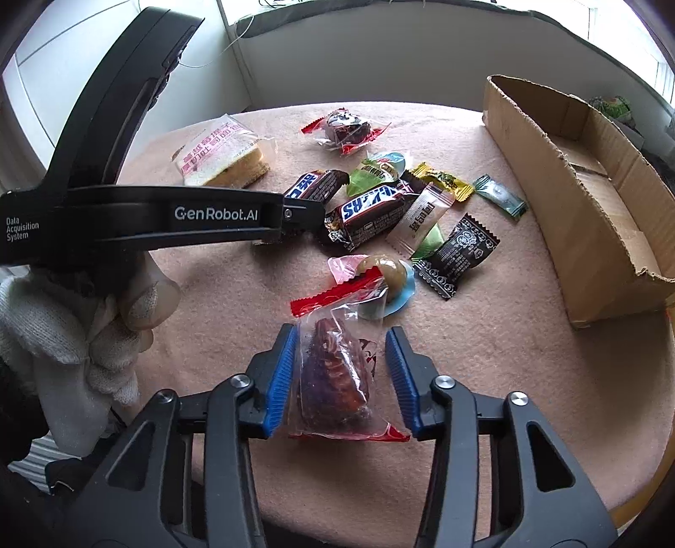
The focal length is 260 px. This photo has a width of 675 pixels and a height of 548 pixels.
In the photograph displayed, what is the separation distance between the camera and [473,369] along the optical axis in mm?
109

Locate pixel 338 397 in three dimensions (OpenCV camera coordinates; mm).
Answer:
(0, 47, 85)

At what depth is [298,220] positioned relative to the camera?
0.147m

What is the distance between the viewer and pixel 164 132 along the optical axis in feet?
1.514

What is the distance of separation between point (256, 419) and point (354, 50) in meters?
0.789

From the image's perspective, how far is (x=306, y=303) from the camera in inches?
4.68

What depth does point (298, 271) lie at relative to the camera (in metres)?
0.159

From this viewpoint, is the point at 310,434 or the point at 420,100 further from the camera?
the point at 420,100

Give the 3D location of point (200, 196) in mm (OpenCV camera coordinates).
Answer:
(-41, -21, 68)

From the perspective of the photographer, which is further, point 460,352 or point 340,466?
point 460,352

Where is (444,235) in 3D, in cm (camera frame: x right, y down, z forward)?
(6.9, -2.1, 16.0)

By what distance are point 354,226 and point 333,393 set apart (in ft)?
0.324

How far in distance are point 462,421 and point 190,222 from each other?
97mm

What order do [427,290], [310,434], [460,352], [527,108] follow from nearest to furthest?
1. [310,434]
2. [460,352]
3. [427,290]
4. [527,108]

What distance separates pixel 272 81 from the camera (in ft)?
2.149

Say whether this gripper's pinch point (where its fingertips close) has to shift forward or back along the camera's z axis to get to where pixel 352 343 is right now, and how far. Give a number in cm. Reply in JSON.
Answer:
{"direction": "back", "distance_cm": 3.0}

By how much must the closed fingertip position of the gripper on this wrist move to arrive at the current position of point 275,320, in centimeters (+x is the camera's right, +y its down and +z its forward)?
(-3.7, -0.6, 1.3)

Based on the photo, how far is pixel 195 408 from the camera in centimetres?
6.5

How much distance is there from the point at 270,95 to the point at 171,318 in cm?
82.2

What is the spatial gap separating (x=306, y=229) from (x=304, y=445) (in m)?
0.122

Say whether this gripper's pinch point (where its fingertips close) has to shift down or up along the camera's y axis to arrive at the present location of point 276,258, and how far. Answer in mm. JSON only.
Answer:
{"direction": "up", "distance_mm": 42}

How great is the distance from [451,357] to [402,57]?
733mm

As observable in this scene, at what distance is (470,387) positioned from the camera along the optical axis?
0.342 ft

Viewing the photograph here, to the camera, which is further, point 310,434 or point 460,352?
point 460,352

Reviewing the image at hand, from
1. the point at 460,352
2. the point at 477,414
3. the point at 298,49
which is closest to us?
the point at 477,414

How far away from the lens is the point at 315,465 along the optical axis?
0.096 meters

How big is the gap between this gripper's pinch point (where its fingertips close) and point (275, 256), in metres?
0.072
